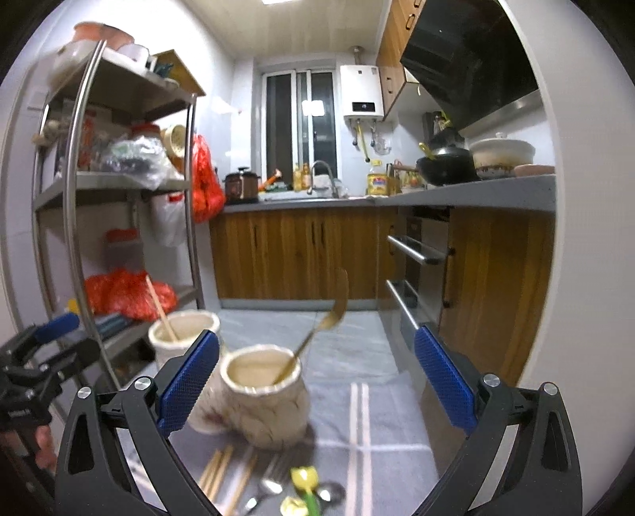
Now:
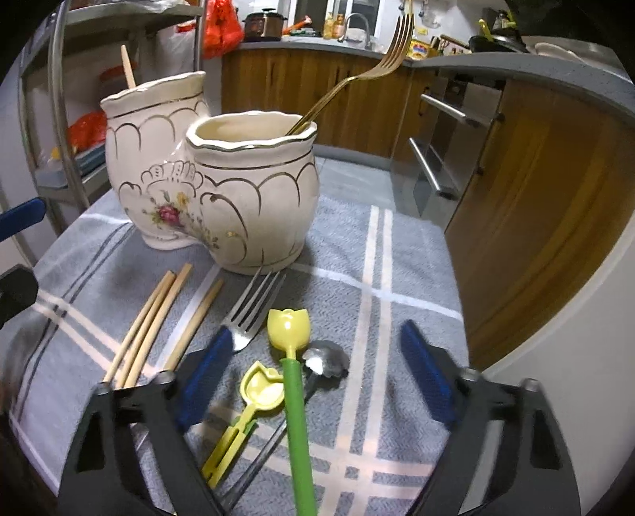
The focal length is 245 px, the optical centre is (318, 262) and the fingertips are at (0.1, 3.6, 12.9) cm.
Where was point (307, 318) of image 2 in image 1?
[315, 471]
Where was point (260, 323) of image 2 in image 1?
[286, 477]
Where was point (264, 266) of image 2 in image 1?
[284, 445]
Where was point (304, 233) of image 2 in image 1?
[305, 423]
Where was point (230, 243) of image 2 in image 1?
[261, 436]
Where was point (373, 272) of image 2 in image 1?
[357, 436]
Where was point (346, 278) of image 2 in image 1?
[338, 443]
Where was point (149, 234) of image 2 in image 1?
[198, 425]
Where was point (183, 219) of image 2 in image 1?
[226, 422]
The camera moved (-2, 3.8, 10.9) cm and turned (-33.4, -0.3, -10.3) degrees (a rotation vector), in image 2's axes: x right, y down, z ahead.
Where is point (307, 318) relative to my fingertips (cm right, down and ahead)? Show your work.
Match in image 1: (315, 471)
Lens distortion: too large to triangulate
Depth ≈ 13.6 cm
Right of the camera = (x - centre x) · depth / focal length = (307 - 318) · 13.6 / 245 = -0.6 cm
Down from the camera = (y - centre y) · depth / focal length = (318 - 262) · 13.6 / 245 = 3.1 cm
From the fingertips = (right, down, depth) - fingertips = (-0.6, 3.1, 13.6) - (0.1, 3.6, 12.9) = (-0.7, -0.5, 0.7) cm
Between the fingers? maybe
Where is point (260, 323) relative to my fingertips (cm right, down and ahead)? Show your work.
Match in image 1: (286, 477)
Lens distortion: too large to triangulate
Depth ≈ 14.5 cm
Right of the camera ≈ -3.6 cm
Down from the camera ≈ 3.8 cm
From the fingertips = (right, down, depth) - fingertips = (-3.6, 3.8, 14.5) - (0.1, 3.6, 12.9) = (-3.7, 0.2, 1.6) cm
Between the fingers? no
